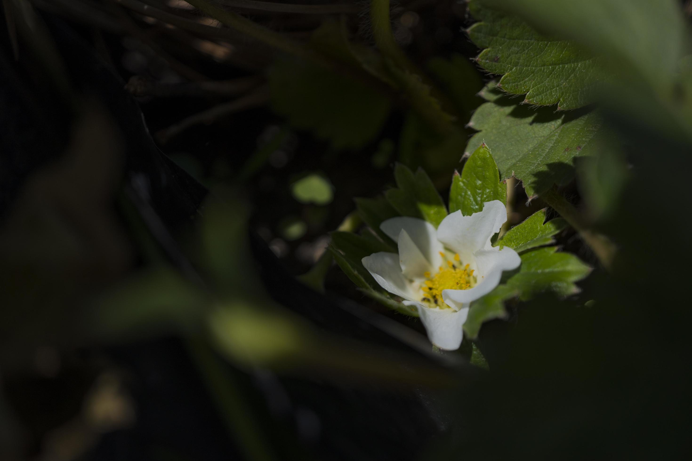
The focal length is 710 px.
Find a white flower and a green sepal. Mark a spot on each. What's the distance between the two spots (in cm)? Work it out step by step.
White flower: pixel (444, 267), depth ≈ 14.4 cm
Green sepal: pixel (548, 273), depth ≈ 12.2 cm
Offset across the image ≈ 1.5 cm
Depth offset = 14.4 − 12.2 = 2.2 cm
Distance = √(offset across the image² + depth offset²) = √(1.5² + 2.2²) = 2.7 cm
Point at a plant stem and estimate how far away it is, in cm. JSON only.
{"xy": [582, 227], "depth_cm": 13.3}
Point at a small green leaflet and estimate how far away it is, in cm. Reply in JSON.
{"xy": [536, 140], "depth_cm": 14.3}
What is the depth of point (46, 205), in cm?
17.3
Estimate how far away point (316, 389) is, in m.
0.13
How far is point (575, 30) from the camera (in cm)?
11.0
